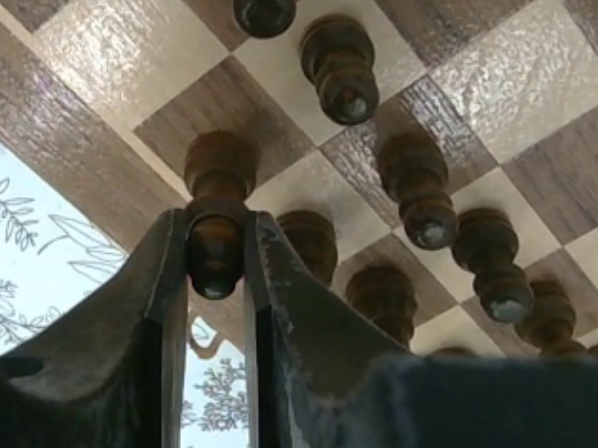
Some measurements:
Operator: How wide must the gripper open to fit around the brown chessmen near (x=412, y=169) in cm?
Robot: 1.1
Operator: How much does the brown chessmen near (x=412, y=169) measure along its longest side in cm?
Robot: 2.6
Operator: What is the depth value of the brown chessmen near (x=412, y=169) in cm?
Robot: 16.2
